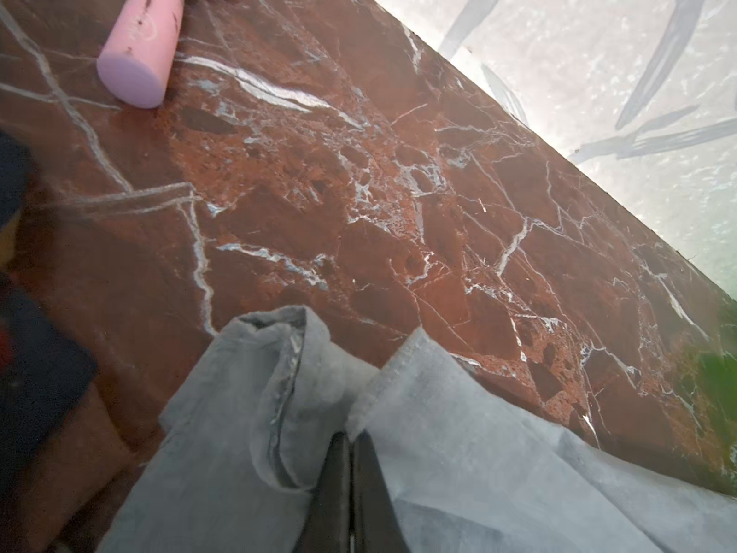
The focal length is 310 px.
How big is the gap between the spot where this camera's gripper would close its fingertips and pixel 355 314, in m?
0.076

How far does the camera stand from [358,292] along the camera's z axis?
169 mm

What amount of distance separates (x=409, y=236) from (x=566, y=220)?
0.202 m

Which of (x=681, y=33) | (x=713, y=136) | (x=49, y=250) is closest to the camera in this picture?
(x=49, y=250)

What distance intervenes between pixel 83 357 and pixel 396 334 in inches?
5.10

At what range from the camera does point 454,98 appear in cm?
30.0

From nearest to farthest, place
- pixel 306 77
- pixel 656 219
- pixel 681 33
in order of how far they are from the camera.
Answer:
pixel 306 77, pixel 681 33, pixel 656 219

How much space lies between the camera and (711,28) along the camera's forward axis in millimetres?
292

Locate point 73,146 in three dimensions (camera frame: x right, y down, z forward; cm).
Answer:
(-12.8, -5.3, 12.8)

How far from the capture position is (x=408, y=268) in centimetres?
19.3

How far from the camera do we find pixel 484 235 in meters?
0.242

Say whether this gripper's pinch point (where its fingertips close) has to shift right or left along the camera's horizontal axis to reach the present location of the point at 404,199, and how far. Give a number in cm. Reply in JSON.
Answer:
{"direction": "right", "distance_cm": 2.9}

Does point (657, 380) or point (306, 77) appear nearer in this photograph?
point (306, 77)

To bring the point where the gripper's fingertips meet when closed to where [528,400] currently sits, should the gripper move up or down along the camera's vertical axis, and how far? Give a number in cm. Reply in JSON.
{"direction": "down", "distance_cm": 2.2}

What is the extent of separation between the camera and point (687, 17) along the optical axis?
29.0 cm

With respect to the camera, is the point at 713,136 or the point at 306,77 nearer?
the point at 306,77

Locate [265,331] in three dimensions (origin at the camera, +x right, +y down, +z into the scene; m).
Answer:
(-0.040, 0.020, 0.118)

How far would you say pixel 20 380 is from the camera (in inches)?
3.03

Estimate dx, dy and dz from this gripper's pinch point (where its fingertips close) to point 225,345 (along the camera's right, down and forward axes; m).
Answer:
(-0.049, -0.026, 0.022)

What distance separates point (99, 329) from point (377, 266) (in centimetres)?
12.9

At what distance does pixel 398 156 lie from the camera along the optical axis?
22.9 cm

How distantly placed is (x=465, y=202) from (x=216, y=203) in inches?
7.11

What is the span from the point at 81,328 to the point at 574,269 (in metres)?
0.337

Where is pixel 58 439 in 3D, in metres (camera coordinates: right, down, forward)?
(-0.085, 0.042, 0.081)

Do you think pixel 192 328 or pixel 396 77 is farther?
pixel 396 77

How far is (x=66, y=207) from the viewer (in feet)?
0.389

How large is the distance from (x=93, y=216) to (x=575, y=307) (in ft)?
1.047
